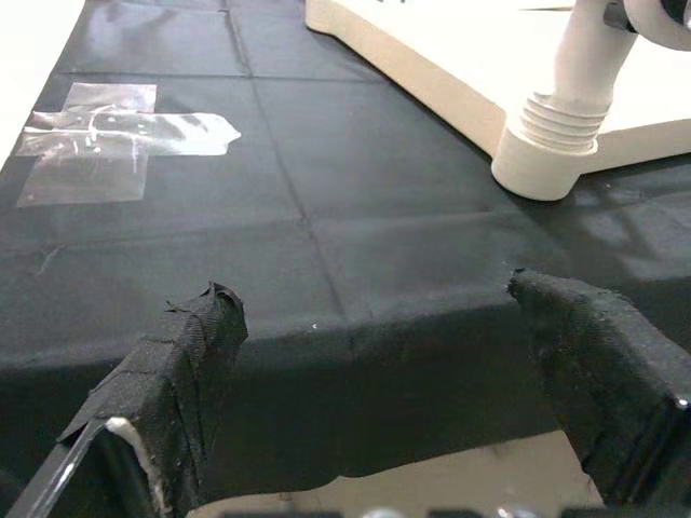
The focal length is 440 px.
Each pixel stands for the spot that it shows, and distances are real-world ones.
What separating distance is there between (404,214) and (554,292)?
19.0 centimetres

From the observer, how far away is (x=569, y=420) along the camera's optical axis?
0.273 ft

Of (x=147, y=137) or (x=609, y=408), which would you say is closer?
(x=609, y=408)

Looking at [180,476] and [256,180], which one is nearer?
[180,476]

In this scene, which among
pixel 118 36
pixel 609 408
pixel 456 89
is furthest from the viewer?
pixel 118 36

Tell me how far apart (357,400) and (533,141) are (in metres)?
0.190

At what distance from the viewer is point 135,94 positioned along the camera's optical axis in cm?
35.6

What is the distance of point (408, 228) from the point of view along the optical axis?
0.265m

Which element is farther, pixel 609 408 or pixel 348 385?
pixel 348 385

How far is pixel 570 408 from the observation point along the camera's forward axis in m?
0.083

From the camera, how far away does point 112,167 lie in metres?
0.275

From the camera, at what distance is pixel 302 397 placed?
207 mm

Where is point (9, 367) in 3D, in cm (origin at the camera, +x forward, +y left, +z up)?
(17.3, 13.5, -4.3)

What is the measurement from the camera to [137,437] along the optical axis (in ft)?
0.198

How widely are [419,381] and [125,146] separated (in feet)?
0.806

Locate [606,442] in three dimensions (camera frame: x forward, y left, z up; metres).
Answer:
(0.072, -0.043, -0.031)

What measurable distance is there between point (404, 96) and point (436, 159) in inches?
4.47

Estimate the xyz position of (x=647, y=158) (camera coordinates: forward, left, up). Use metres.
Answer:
(0.354, -0.244, 0.083)

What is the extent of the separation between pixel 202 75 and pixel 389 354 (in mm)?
330

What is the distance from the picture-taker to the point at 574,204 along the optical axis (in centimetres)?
30.3

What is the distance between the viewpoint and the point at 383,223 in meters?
0.266

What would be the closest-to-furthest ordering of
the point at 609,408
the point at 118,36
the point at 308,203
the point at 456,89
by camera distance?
the point at 609,408, the point at 308,203, the point at 456,89, the point at 118,36

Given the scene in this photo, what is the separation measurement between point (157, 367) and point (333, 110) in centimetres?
33.8
